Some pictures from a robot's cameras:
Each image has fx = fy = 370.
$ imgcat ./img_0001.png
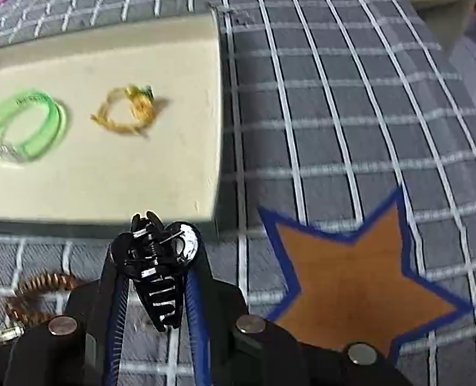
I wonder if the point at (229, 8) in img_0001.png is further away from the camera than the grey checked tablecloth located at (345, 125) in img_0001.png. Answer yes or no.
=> Yes.
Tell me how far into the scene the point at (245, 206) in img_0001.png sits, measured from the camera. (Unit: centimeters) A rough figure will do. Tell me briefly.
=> Looks like 25 cm.
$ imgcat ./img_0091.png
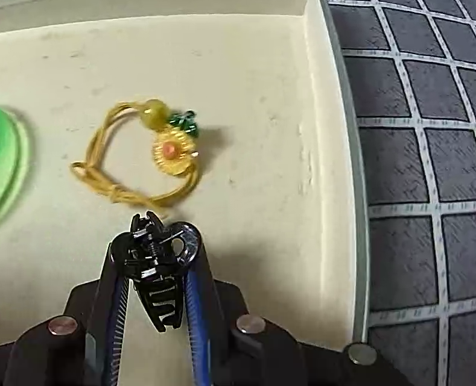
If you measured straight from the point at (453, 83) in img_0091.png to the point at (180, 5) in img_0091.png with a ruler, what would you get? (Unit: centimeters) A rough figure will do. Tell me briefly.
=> It's about 16 cm.
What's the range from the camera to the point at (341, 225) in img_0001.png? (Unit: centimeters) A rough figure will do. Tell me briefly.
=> I'd say 24 cm.
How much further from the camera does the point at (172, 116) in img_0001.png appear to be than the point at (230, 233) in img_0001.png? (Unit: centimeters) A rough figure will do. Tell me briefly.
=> Approximately 5 cm.
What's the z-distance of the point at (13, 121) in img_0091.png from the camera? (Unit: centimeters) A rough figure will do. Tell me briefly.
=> It's about 16 cm away.
